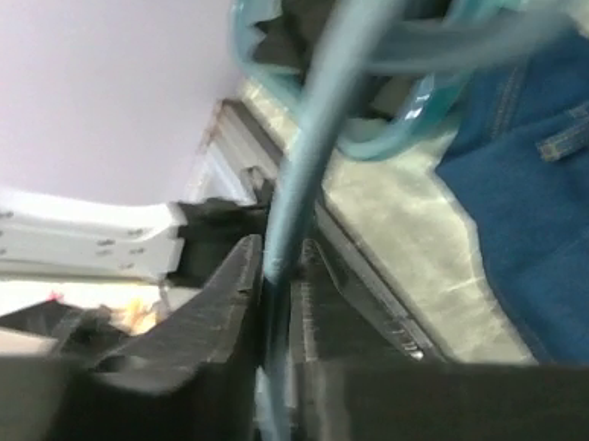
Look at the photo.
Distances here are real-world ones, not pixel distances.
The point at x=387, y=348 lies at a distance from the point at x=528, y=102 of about 34.1 centimetres.
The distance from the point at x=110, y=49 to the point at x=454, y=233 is 51.3 centimetres.
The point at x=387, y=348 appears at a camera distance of 8.0 centimetres.
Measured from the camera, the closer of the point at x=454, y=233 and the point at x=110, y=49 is the point at x=454, y=233.
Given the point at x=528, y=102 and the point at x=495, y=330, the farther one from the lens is the point at x=495, y=330.
